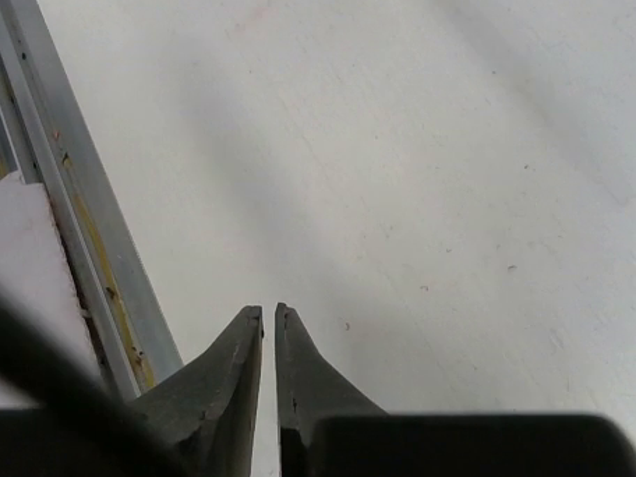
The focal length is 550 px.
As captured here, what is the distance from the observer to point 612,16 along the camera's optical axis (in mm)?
228

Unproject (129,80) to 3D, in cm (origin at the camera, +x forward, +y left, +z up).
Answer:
(28.6, 10.0, 8.3)

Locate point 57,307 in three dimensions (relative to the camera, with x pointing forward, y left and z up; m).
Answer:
(0.254, 0.125, -0.033)

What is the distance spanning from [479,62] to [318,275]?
0.372 ft

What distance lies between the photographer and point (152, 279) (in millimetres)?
247

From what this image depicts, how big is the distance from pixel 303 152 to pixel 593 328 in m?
0.135

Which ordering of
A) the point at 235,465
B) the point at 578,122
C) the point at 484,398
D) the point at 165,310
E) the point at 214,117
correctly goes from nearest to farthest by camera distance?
the point at 235,465
the point at 484,398
the point at 578,122
the point at 165,310
the point at 214,117

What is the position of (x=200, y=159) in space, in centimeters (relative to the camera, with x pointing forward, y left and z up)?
(25.9, 5.6, 3.7)

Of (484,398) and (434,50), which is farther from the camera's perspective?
(434,50)

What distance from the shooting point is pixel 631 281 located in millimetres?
197

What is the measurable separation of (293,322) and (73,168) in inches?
8.19

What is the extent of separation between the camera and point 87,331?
244 millimetres

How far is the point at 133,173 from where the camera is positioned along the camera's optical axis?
267 millimetres

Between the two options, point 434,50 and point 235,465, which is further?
point 434,50

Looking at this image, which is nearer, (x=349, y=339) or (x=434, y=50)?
(x=349, y=339)

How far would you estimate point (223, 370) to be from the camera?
9.7 centimetres

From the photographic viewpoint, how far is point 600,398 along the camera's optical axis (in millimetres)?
188

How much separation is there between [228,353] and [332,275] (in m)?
0.122

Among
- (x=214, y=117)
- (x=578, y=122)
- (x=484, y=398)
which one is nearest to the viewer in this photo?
(x=484, y=398)

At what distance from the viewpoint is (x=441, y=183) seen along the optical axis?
22.5 centimetres

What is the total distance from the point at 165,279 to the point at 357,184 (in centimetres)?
9.6

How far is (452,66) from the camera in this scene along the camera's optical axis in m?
0.240
